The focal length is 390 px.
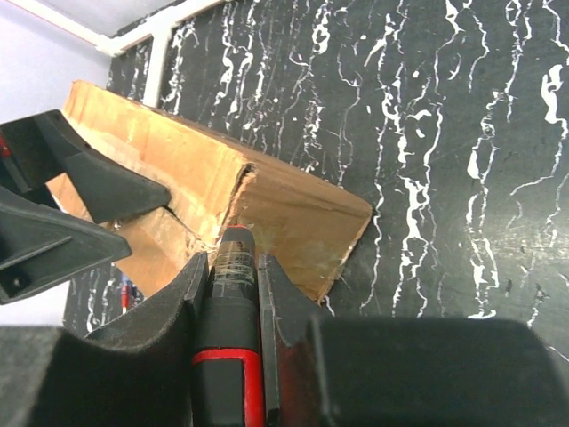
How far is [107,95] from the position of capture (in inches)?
15.16

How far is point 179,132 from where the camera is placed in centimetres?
30.4

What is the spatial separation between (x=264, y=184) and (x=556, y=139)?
0.258 meters

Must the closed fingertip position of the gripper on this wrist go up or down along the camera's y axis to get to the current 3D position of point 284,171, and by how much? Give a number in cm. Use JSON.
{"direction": "up", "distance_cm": 5.2}

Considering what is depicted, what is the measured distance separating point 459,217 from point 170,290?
33.5cm

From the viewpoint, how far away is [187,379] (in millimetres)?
93

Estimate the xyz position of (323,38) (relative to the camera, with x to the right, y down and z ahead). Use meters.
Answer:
(0.049, -0.227, 0.507)

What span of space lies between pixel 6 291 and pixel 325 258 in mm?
275

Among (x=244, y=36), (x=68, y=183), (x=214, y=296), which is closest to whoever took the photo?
(x=214, y=296)

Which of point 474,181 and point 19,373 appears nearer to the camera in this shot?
point 19,373

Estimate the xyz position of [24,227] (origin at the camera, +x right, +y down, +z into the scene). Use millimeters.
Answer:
(-155, 8, 216)

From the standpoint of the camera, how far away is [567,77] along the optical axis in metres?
0.346

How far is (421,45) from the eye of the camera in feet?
1.403

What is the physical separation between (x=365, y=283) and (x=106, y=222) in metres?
0.266

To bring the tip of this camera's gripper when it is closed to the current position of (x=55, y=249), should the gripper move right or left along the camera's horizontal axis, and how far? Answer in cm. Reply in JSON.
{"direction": "left", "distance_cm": 12.0}

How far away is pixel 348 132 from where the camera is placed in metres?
0.460

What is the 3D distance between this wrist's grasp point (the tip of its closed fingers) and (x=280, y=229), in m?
0.167

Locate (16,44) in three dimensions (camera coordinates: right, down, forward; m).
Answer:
(-0.543, -0.344, 0.736)

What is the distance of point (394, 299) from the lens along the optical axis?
15.54 inches

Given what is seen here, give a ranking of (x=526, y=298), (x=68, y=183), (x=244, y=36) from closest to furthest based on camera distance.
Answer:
(x=526, y=298), (x=68, y=183), (x=244, y=36)

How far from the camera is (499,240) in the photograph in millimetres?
353

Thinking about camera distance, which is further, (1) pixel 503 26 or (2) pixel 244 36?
(2) pixel 244 36

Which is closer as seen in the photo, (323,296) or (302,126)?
(323,296)

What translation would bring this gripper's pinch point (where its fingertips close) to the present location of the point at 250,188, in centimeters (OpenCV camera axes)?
(-0.4, -3.6, 11.5)

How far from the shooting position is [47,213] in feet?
0.705

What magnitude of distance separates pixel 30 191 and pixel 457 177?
0.372 meters

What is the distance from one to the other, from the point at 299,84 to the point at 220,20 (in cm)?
23.4
